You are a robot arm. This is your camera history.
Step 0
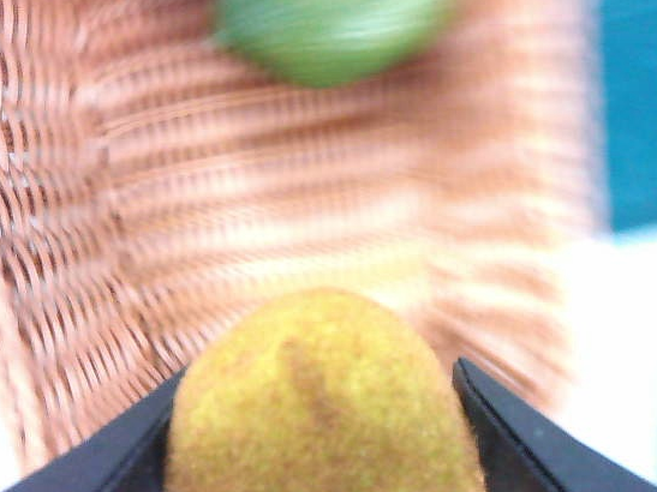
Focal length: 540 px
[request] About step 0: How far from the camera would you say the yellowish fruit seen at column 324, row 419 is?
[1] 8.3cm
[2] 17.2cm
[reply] 1
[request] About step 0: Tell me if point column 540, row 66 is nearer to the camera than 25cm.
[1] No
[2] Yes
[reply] 2
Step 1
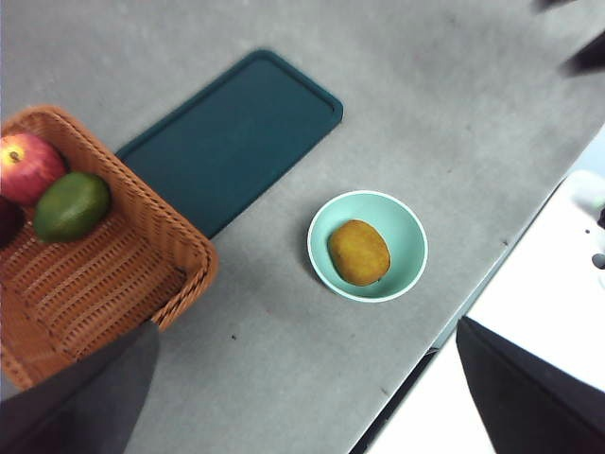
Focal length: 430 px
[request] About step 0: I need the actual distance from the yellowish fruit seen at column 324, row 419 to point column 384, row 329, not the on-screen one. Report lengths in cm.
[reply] 1.8cm.
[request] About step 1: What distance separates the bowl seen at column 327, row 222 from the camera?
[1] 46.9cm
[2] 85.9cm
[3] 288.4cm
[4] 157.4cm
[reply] 1
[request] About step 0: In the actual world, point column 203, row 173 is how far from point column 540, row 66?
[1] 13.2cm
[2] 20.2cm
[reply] 1
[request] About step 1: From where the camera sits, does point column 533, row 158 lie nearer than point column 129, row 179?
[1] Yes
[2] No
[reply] 2
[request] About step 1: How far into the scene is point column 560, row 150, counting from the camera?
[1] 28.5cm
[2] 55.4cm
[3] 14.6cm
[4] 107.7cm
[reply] 2
